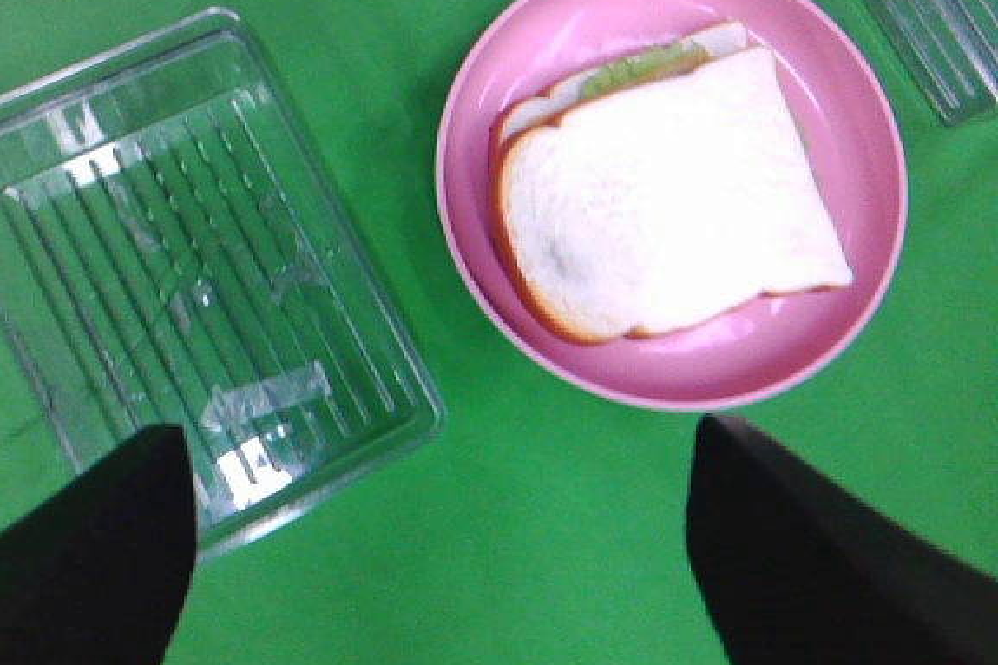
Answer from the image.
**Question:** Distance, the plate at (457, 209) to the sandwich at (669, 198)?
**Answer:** About 8.9 centimeters.

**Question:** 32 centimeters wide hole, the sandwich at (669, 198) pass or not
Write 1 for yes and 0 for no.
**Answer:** 1

